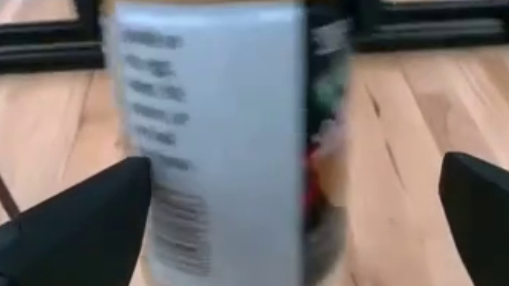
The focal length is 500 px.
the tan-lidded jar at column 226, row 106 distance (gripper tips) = 2.7 centimeters
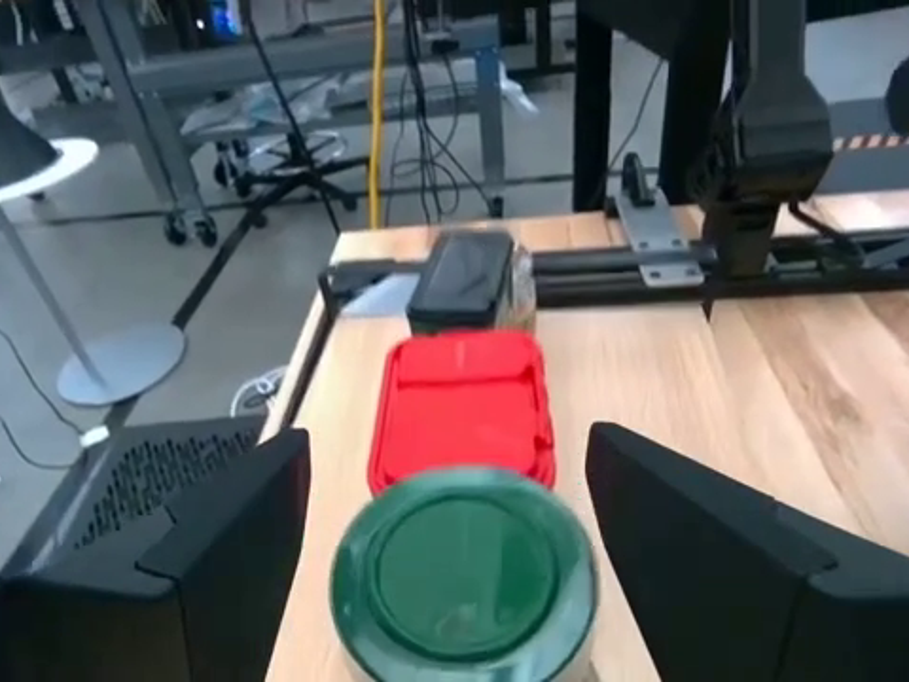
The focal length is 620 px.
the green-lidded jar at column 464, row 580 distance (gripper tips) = 2.1 centimeters
